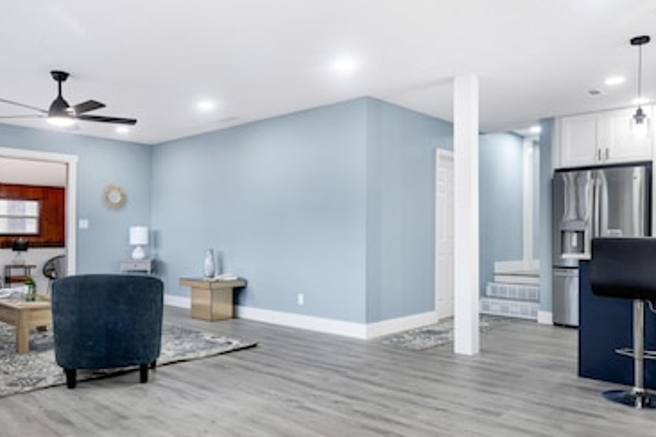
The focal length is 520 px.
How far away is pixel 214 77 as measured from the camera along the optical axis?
5.15m

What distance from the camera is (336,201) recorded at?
6068 mm

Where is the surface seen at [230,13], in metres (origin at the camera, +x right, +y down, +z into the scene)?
(-0.69, -1.42, 3.67)

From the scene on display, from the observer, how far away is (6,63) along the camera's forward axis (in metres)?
4.67

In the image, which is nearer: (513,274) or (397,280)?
(397,280)

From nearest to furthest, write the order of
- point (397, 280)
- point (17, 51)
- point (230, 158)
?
point (17, 51) → point (397, 280) → point (230, 158)

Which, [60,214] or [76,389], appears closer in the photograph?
[76,389]

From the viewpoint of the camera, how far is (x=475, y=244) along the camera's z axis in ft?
16.3

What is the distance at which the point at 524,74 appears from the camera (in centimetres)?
511

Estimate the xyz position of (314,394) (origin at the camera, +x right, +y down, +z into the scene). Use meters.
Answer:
(-0.10, 1.27, 3.64)

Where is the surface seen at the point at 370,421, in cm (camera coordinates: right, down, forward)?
(25, 125, 312)

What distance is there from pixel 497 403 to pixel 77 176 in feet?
22.5

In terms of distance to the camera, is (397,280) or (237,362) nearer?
(237,362)

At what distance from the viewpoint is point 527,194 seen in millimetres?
9123

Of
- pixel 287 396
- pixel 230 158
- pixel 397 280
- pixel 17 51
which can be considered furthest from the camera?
pixel 230 158

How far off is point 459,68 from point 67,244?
609 cm

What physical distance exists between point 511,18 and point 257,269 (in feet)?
14.3

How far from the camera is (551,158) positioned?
6959mm

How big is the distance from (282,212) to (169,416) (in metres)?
3.75

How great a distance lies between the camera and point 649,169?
241 inches

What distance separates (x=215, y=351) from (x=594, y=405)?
3.16 metres

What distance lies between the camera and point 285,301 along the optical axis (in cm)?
652

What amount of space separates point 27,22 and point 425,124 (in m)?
4.58
